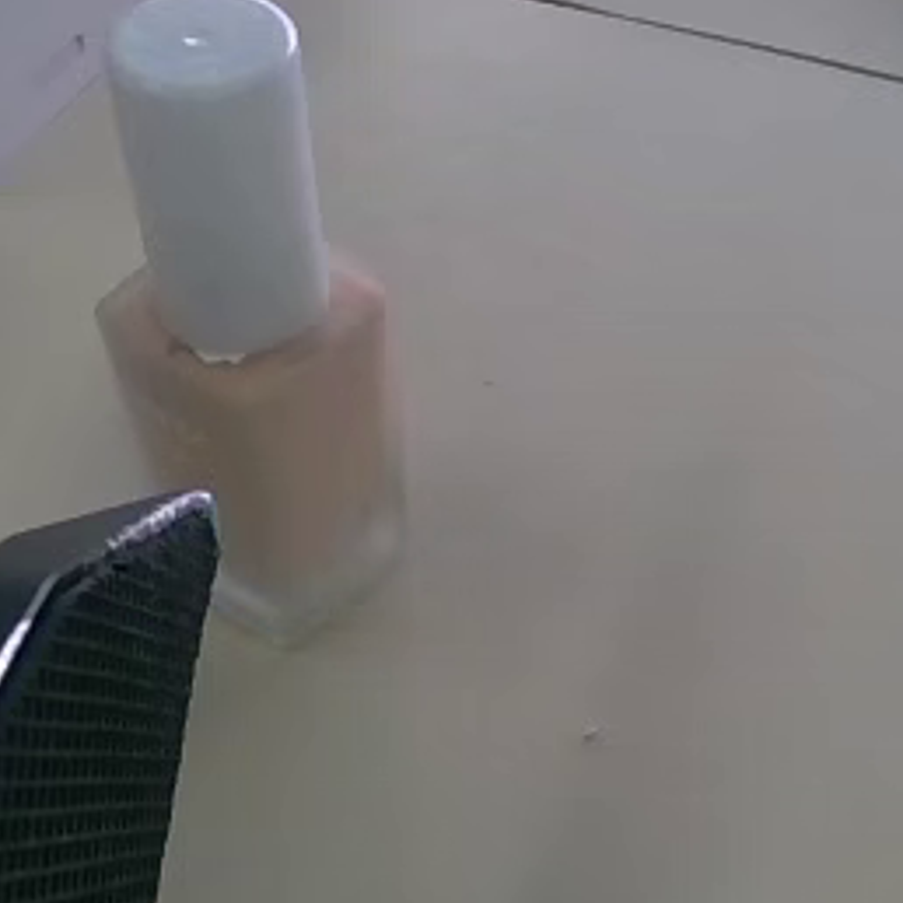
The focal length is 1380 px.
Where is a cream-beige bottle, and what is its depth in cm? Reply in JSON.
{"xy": [246, 341], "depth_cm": 19.0}
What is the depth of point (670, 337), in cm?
28.1
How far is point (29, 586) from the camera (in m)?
0.075
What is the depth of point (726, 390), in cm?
27.1
